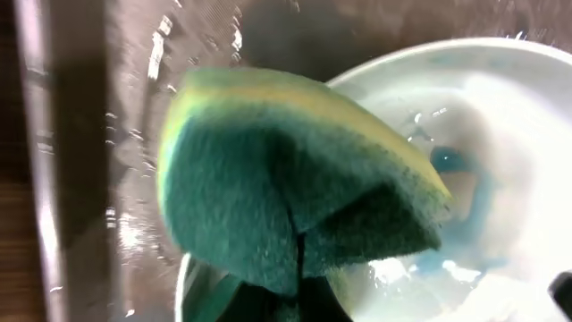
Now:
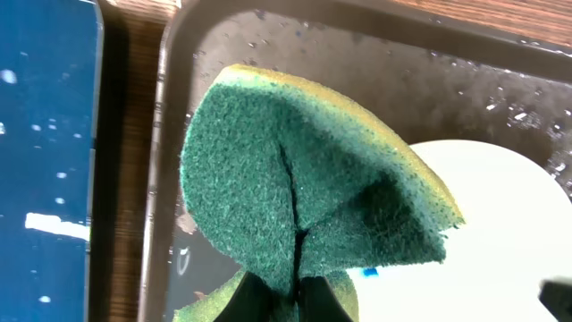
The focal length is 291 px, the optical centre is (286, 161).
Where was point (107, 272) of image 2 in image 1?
out of view
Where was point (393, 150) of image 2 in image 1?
moved
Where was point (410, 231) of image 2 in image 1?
on the gripper
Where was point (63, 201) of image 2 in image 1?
out of view
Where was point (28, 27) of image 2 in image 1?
out of view
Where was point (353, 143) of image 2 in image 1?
moved
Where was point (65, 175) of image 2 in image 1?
out of view
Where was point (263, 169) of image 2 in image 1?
moved
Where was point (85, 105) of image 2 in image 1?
out of view
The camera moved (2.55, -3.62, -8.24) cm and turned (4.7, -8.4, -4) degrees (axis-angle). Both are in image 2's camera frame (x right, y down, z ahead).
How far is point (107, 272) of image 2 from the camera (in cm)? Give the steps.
In image 1: out of view, so can't triangulate
Depth by eye: about 18.7 cm
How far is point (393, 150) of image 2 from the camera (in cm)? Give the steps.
In image 1: it moved, so can't triangulate
Depth by eye: about 6.7 cm
